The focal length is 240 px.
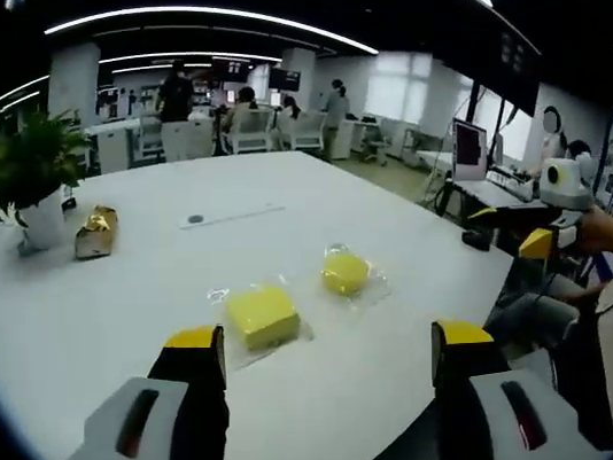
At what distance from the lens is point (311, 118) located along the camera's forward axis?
3050mm

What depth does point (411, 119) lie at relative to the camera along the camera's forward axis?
14.290ft

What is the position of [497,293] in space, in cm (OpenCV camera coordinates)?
(42.7, 15.3, 41.1)

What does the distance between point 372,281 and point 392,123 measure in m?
4.99

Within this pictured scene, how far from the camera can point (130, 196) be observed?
642 millimetres

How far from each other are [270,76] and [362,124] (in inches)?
79.92

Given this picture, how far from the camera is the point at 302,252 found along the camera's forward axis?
507 mm

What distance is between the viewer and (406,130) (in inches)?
171.78

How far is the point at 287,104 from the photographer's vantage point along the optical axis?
3258mm

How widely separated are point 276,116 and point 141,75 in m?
3.65

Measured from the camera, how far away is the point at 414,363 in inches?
11.35

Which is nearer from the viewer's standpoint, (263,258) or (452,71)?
(263,258)

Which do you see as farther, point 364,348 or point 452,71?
point 452,71

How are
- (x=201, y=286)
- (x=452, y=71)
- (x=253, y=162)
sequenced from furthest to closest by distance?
1. (x=452, y=71)
2. (x=253, y=162)
3. (x=201, y=286)

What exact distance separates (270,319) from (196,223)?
0.37 m

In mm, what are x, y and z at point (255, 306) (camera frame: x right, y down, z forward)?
(-71, 106, 318)

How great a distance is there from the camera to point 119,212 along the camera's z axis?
55.0 centimetres
